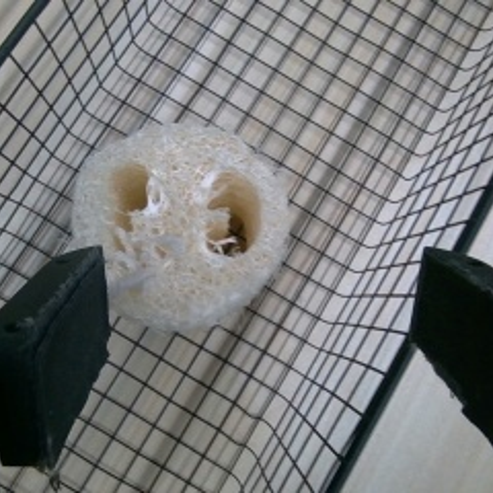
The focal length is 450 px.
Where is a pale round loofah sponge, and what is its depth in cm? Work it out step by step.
Pixel: (181, 200)
Edges: (125, 140), (241, 307)
Apparent size = sqrt((241 - 125)**2 + (307 - 140)**2) = 203 px
True size ~ 5.8 cm
Distance from the camera = focal length * true size / apparent size = 450 * 5.8 / 203 = 12.9 cm
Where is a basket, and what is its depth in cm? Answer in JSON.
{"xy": [383, 95], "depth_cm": 21.7}
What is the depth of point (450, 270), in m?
0.086
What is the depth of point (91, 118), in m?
0.206
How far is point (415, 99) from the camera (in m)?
0.220
